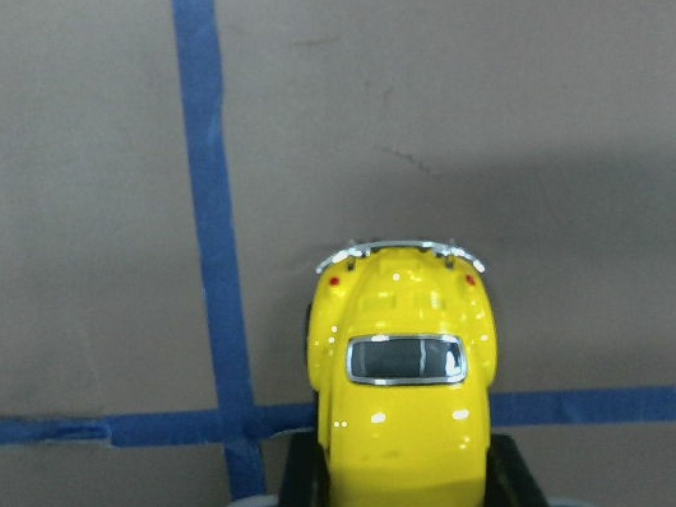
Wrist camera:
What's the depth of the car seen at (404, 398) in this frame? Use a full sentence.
Relative to the camera, the car seen at (404, 398) sits at a depth of 12.5 cm.

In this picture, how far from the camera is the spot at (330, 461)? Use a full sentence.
The estimated depth of the spot at (330, 461) from the camera is 12.7 cm.

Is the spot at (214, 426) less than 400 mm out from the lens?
Yes

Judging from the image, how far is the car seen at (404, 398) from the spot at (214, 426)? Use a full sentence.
A straight line from the car seen at (404, 398) to the spot at (214, 426) would be 7.0 cm long.

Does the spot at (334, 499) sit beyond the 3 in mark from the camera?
Yes

